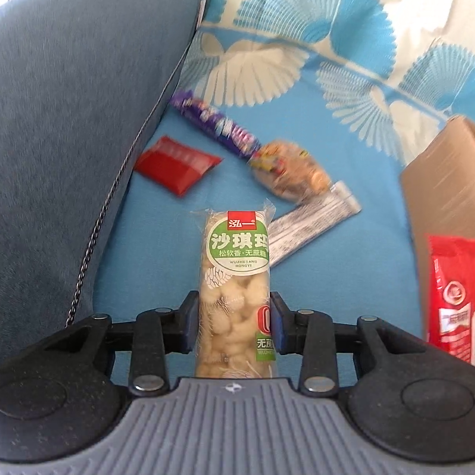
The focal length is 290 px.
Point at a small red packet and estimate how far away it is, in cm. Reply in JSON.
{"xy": [176, 162], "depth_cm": 27.5}
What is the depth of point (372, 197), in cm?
32.2
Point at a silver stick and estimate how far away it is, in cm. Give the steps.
Pixel: (313, 221)
Edges: (297, 207), (316, 237)
Size in the image = sqrt((316 - 297)^2 + (237 - 207)^2) = 36 px
Actual size ≈ 3.4 cm
Distance = focal length * actual size / size in the image = 290 * 3.4 / 36 = 27.4 cm
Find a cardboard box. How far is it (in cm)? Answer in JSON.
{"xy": [470, 185], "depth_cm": 21.7}
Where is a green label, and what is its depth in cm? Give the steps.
Pixel: (236, 254)
Edges: (206, 245), (267, 245)
Size in the image = 267 - 206 = 61 px
Actual size ≈ 3.3 cm
Distance = focal length * actual size / size in the image = 290 * 3.3 / 61 = 15.7 cm
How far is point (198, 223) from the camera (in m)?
0.258
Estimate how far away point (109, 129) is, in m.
0.175
